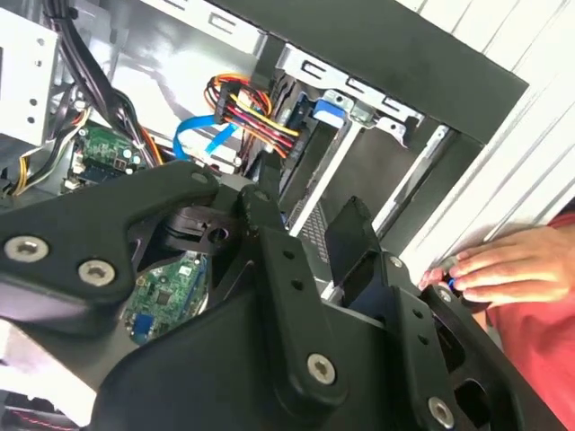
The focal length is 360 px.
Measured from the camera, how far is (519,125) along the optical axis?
379mm

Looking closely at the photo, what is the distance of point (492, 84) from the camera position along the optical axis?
0.179 meters

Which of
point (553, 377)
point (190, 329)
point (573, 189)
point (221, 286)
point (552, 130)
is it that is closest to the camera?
point (190, 329)

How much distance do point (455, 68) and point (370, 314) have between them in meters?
0.136

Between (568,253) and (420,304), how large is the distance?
0.436 meters

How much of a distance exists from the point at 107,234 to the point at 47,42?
0.147 meters

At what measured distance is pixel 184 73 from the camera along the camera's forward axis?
0.329 meters

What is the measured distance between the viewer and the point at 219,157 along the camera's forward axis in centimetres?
35.2

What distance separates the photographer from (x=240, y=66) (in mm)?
329

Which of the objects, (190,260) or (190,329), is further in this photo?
(190,260)

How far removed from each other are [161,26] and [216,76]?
0.473ft

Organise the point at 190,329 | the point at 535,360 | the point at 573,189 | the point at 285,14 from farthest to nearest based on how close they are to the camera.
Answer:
the point at 535,360
the point at 573,189
the point at 285,14
the point at 190,329

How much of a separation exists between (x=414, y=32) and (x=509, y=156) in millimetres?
302

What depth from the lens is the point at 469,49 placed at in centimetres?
17.0

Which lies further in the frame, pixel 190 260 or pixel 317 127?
pixel 190 260

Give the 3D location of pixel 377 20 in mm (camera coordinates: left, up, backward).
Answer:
(-42, 89, -162)

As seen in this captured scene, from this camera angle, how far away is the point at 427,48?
0.169 m

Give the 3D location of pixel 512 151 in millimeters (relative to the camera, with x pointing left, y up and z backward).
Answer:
(-253, 70, -394)

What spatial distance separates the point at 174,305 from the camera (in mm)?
456

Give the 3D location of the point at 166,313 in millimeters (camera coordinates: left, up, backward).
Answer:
(155, -130, -462)

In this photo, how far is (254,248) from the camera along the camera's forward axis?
9.2 centimetres

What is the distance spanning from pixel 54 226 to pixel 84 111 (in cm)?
28.5
